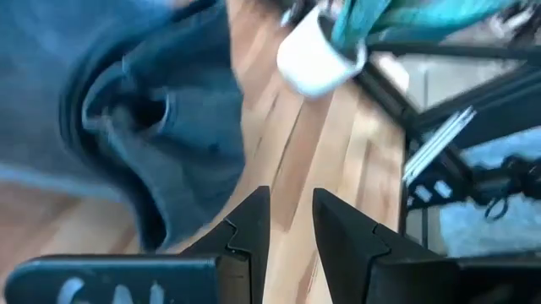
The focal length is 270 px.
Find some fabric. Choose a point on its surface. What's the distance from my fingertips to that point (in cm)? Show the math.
Where the fingertips would meet: at (298, 202), depth ≈ 11.0 cm
Fabric: at (150, 108), depth ≈ 21.5 cm
Ahead = object depth − fingertip depth = 21.5 − 11.0 = 10.5 cm
Right of the fingertips ≈ -10.6 cm
Down from the fingertips ≈ -5.5 cm
Distance = √(ahead² + right² + down²) = √(10.5² + (-10.6)² + (-5.5)²) = 15.9 cm
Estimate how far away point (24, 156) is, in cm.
17.5
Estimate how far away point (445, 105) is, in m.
0.46
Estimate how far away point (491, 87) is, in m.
0.41
